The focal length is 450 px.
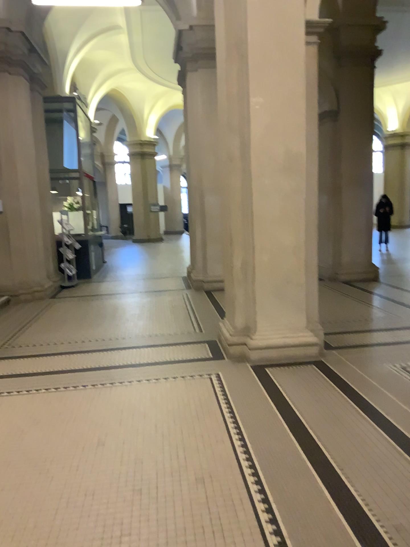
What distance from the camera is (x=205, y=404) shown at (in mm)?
3545

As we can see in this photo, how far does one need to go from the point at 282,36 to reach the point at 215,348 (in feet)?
10.2

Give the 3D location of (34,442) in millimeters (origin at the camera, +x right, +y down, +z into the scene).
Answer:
(-1145, 1177, 3051)

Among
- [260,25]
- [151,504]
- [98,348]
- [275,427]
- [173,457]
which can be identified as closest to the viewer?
[151,504]

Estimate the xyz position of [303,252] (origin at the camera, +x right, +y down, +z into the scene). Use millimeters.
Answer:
(971, -150, 4434)

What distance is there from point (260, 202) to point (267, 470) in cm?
245

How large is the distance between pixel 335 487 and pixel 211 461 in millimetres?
720

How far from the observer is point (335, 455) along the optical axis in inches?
108

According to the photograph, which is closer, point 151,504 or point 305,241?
point 151,504

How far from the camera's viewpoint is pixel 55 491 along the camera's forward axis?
2.49 meters

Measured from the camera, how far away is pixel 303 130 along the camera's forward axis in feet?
14.1

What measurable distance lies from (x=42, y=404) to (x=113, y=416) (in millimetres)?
718

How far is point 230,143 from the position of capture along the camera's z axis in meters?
4.50

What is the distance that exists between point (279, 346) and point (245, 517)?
7.58ft

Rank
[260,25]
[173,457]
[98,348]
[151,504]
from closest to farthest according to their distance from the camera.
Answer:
[151,504] → [173,457] → [260,25] → [98,348]

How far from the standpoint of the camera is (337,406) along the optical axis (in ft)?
11.2

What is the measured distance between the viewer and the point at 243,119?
428 centimetres

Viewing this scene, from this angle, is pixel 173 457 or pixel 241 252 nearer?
pixel 173 457

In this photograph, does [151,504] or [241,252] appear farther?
[241,252]

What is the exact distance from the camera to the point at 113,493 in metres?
2.45

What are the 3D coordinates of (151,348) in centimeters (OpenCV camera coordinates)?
(-57, 88, 496)

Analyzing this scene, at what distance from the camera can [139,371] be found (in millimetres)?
4336

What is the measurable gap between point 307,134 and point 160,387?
2714 millimetres
